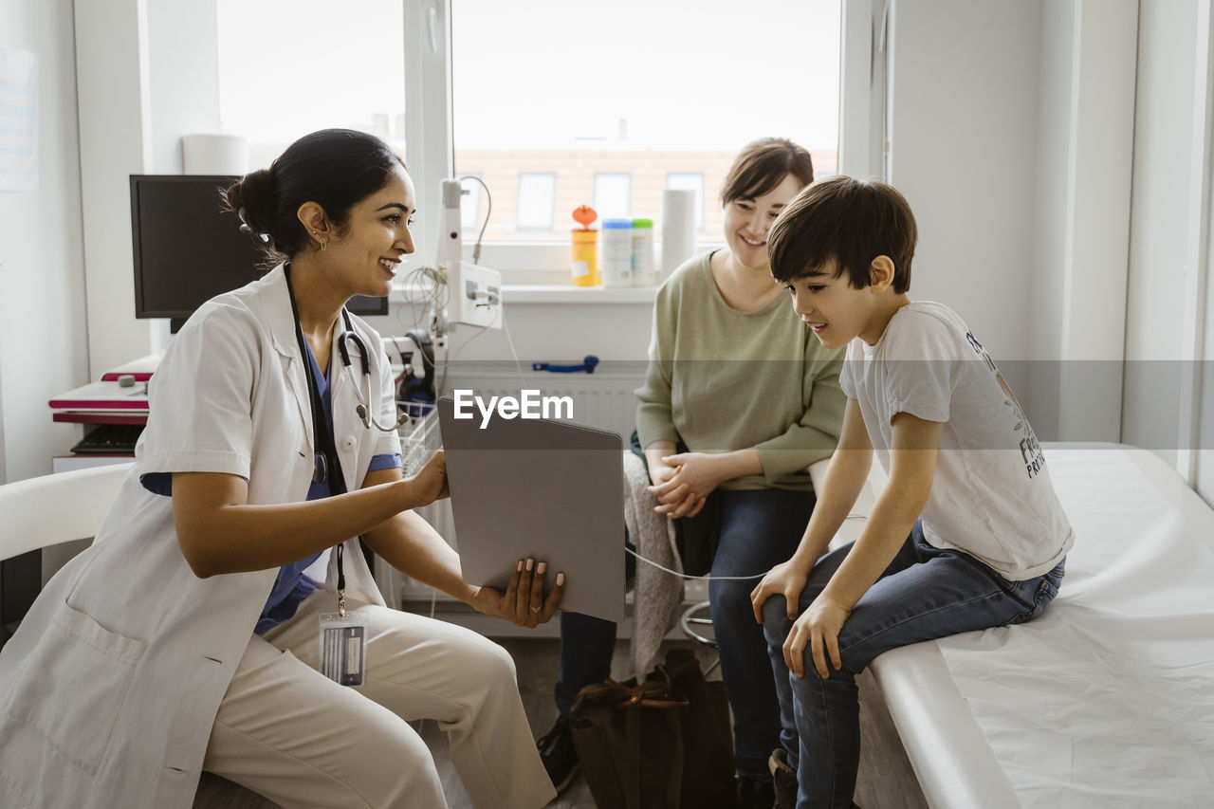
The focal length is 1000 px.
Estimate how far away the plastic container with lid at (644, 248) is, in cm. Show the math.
Opposite edges: (641, 218), (643, 286)
Actual span ≈ 17.5 cm
Span in pixels = √((643 - 641)² + (286 - 218)²) = 68 px
Distance = focal length × actual span / span in pixels = 1000 × 17.5 / 68 = 257.4 cm
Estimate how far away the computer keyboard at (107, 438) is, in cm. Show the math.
Opposite edges: (73, 447), (135, 448)
Actual span ≈ 12.5 cm
Span in pixels = √((135 - 73)² + (448 - 447)²) = 62 px
Distance = focal length × actual span / span in pixels = 1000 × 12.5 / 62 = 201.6 cm
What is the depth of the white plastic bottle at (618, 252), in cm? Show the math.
Opposite edges: (616, 218), (616, 287)
Actual span ≈ 17.7 cm
Span in pixels = 287 - 218 = 69 px
Distance = focal length × actual span / span in pixels = 1000 × 17.7 / 69 = 256.5 cm
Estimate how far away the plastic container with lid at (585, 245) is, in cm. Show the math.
Opposite edges: (583, 205), (586, 286)
Actual span ≈ 21.2 cm
Span in pixels = √((586 - 583)² + (286 - 205)²) = 81 px
Distance = focal length × actual span / span in pixels = 1000 × 21.2 / 81 = 261.7 cm
